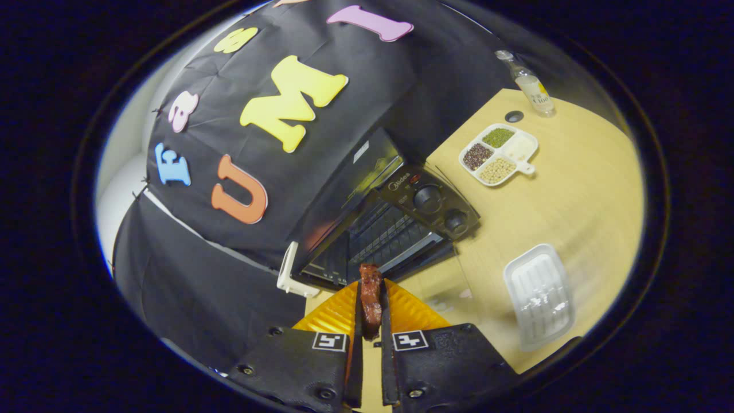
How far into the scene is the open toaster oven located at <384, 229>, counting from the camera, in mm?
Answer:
413 millimeters
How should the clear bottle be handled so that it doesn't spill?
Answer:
Keep it upright
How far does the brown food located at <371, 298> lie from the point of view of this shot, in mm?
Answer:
103 millimeters
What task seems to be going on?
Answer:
Moving food at a toaster oven
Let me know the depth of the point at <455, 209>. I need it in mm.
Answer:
227 millimeters
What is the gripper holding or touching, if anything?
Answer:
The gripper is holding a reddish-brown piece of what looks like food.
